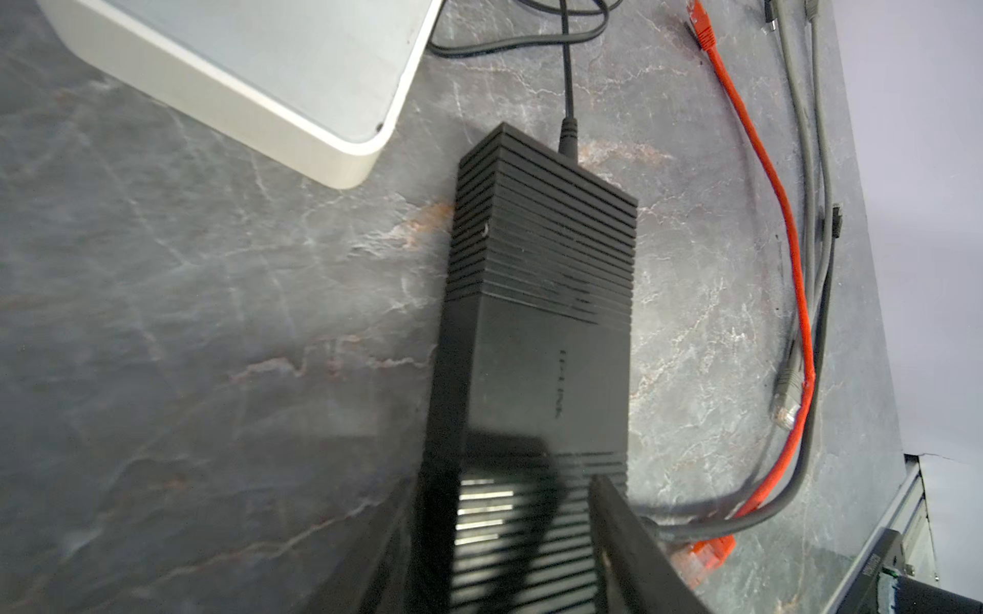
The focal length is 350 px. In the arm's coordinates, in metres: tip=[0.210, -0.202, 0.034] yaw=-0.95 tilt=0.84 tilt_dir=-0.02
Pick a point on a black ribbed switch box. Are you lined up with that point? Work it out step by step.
Black ribbed switch box: at (527, 420)
Spot straight below the gripper: (494, 502)
Error right in the picture ≈ 0.008 m
Error up in the picture ≈ 0.020 m
Picture right, in the arm's axes = (cos(yaw), sin(yaw)) = (cos(-0.95), sin(-0.95)) = (0.582, -0.813)
Picture up, in the arm's axes = (-sin(yaw), cos(yaw)) = (0.813, 0.582)
Move = error right × picture right + error up × picture up = 0.008 × (0.582, -0.813) + 0.020 × (0.813, 0.582) = (0.021, 0.005) m
Target = tip + move = (0.210, -0.202) + (0.021, 0.005) = (0.231, -0.197) m
Length of the move = √(0.021² + 0.005²) = 0.022 m
Lined up (within 0.02 m)? 0.022 ≥ 0.02, so no
